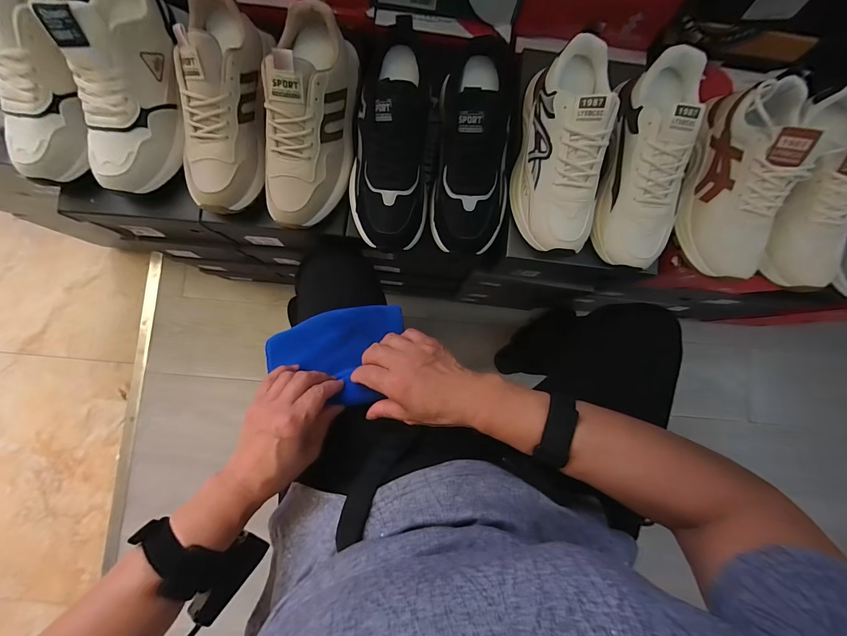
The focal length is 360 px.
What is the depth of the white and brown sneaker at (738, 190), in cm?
45.4
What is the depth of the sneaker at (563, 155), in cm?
44.3
